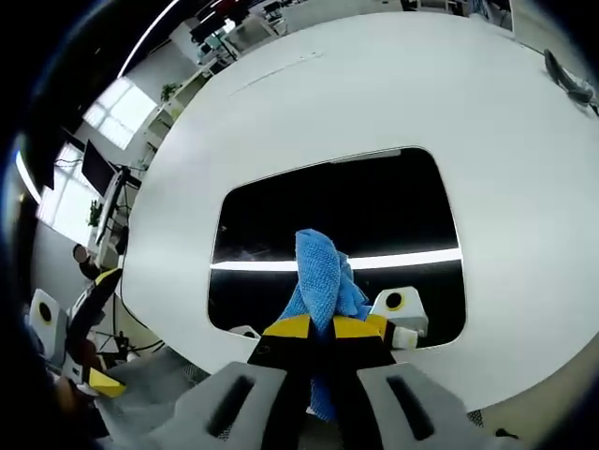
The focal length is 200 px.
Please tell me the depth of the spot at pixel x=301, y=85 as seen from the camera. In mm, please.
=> Maybe 280 millimeters.
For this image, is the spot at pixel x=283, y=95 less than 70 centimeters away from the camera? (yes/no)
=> yes
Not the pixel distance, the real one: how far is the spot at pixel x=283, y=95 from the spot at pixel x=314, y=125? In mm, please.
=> Roughly 141 millimeters in a straight line.
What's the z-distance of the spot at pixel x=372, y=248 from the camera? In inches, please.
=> Looks like 5.3 inches.
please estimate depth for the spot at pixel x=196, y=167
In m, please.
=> I'd estimate 0.318 meters.
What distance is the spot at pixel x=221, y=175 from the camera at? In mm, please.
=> Around 261 millimeters.
